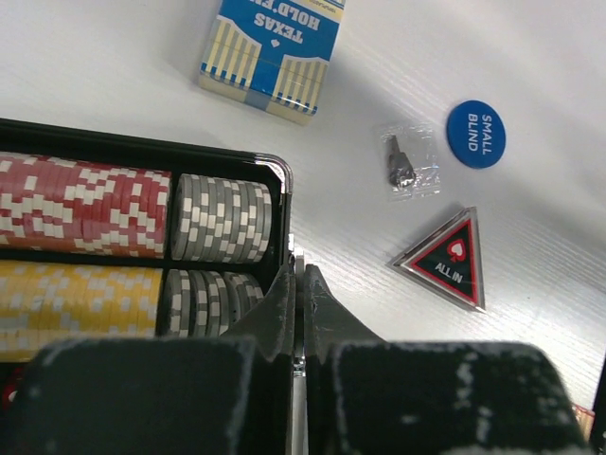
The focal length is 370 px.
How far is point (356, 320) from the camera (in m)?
0.090
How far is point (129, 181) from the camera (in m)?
0.150
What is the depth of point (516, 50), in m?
0.281
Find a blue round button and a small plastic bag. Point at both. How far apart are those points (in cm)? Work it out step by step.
Blue round button: pixel (474, 127), depth ≈ 25.8 cm
Small plastic bag: pixel (407, 144), depth ≈ 24.3 cm
Offset across the image ≈ 5.4 cm
Depth offset = 25.8 − 24.3 = 1.5 cm
Total distance = √(offset across the image² + depth offset²) = √(5.4² + 1.5²) = 5.6 cm
